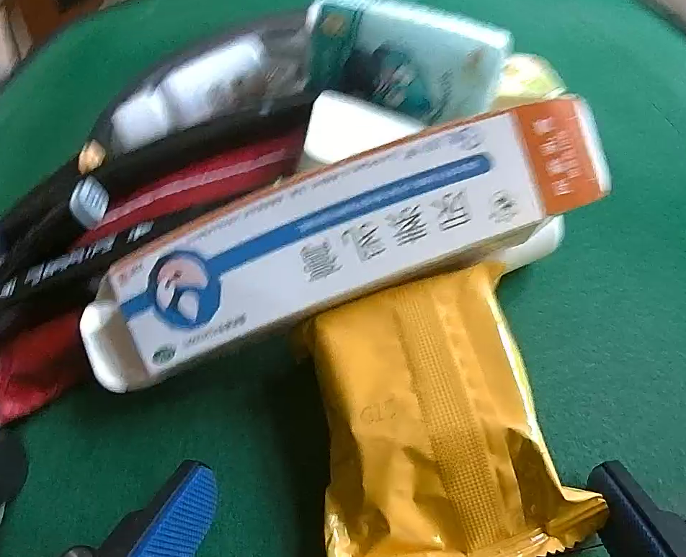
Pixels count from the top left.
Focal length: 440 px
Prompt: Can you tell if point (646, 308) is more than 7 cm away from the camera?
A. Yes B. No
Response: A

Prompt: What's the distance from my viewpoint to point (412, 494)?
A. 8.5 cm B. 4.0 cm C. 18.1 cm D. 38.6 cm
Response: A

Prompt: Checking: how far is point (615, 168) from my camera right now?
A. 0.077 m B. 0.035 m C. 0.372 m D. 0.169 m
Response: D

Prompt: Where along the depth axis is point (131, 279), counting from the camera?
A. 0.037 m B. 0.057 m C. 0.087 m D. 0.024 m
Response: C

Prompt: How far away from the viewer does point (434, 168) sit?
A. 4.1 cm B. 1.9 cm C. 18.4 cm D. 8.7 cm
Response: D

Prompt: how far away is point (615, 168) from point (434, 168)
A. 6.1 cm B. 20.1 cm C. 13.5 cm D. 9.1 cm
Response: C

